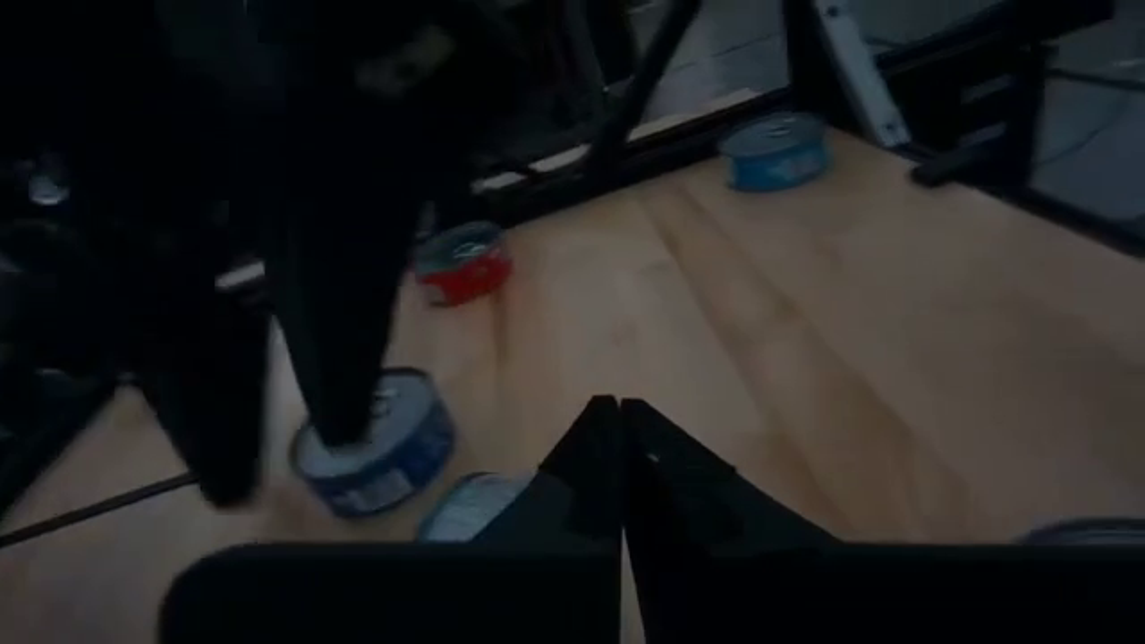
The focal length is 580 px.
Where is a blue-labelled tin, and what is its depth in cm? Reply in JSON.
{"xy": [777, 154], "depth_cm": 44.3}
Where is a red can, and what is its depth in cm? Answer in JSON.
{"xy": [462, 265], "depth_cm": 45.0}
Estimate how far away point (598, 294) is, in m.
0.411
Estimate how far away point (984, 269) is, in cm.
30.8
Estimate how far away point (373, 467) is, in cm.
28.6
